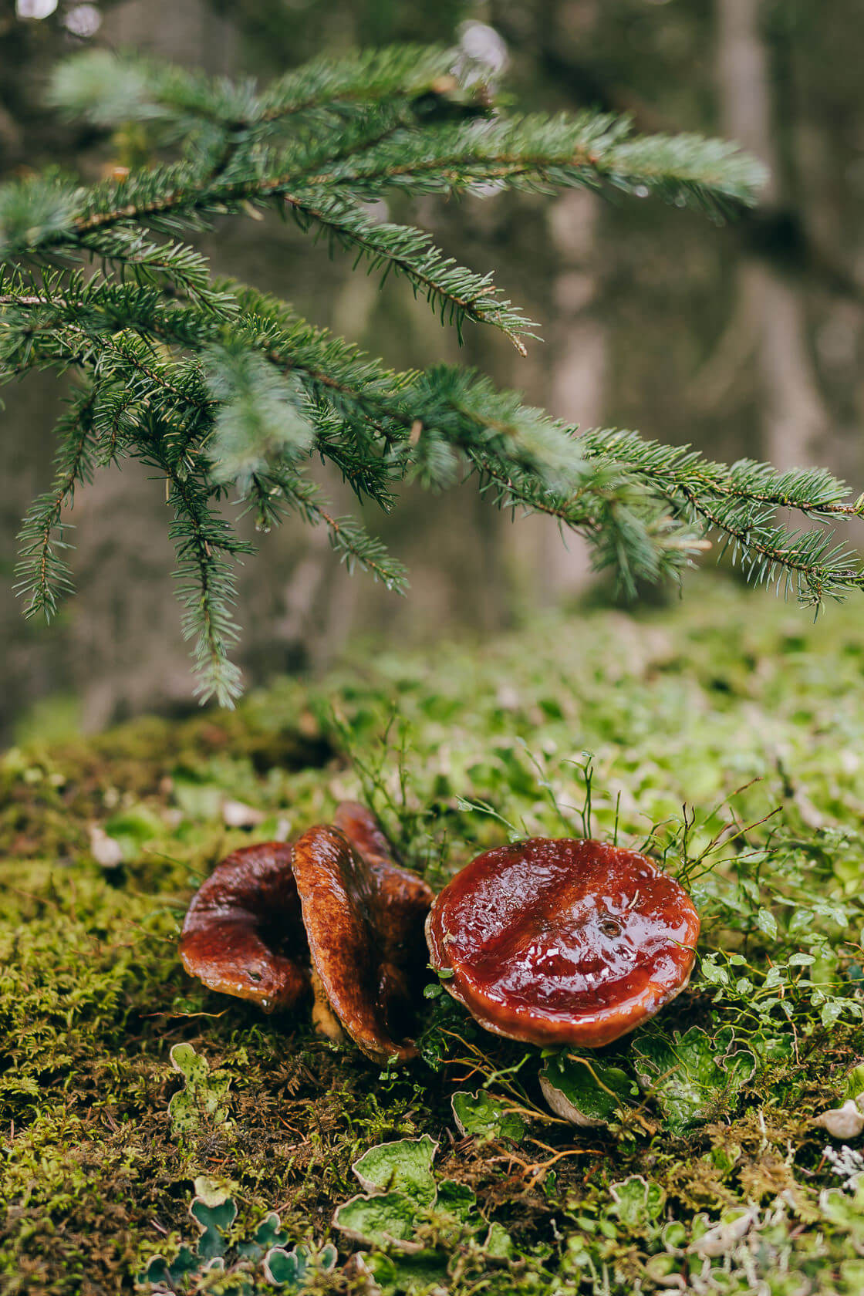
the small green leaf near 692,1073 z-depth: 245 mm
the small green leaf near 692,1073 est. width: 33 mm
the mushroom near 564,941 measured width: 72 mm
